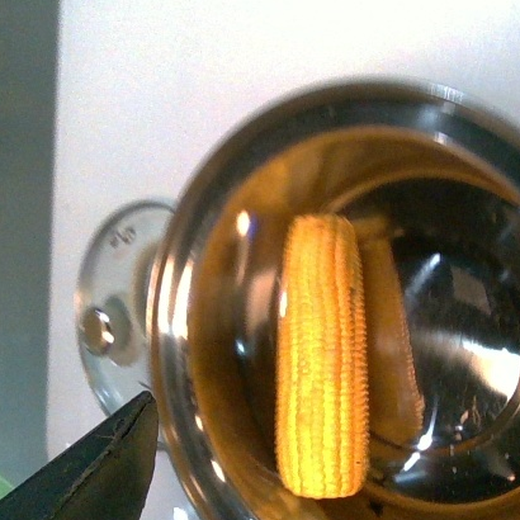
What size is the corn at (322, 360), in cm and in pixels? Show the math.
True size ≈ 15.3 cm
Endpoints: (322, 216), (322, 497)
Apparent size = 497 - 216 = 281 px
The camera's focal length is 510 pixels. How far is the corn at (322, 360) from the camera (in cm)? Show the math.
Distance from the camera = focal length × true size / apparent size = 510 × 15.3 / 281 = 27.8 cm
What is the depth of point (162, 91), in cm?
45.4
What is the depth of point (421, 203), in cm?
28.7
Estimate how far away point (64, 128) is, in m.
0.544
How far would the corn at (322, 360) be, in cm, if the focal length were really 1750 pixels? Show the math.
Distance from the camera = focal length × true size / apparent size = 1750 × 15.3 / 281 = 95.3 cm
